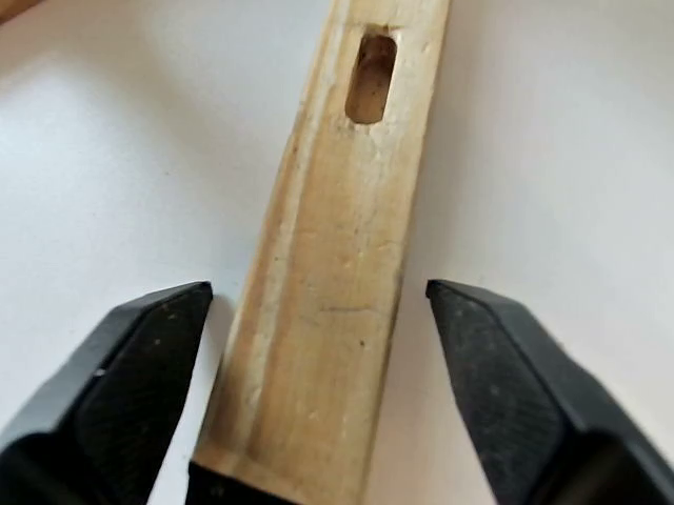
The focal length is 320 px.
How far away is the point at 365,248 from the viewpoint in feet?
0.272

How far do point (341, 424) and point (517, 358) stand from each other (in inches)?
1.52

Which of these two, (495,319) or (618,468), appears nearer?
(618,468)

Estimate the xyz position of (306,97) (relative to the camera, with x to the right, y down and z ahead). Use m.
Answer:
(-0.007, -0.051, 0.094)

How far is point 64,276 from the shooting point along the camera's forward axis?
102mm

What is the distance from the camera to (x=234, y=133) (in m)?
0.114

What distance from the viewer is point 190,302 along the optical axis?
87mm

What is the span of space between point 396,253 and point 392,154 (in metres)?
0.030

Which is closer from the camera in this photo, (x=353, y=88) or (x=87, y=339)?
(x=87, y=339)

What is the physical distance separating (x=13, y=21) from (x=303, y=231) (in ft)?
0.513

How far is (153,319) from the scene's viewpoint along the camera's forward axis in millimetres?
71

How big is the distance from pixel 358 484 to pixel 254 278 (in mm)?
52

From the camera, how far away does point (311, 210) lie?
0.086 m

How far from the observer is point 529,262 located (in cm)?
10.7

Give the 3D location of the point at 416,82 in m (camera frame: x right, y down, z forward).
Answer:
(0.025, -0.056, 0.095)

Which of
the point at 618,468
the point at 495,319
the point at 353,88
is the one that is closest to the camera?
the point at 618,468

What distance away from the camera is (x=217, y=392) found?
0.075 metres

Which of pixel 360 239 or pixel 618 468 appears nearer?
pixel 618 468

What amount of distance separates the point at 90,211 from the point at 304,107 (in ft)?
0.261

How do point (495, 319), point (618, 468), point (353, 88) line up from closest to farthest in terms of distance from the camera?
point (618, 468), point (495, 319), point (353, 88)

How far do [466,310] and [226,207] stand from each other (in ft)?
0.267

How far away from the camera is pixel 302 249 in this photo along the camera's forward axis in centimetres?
8.4

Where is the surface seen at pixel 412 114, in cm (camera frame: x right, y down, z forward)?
(2.3, -4.6, 9.3)
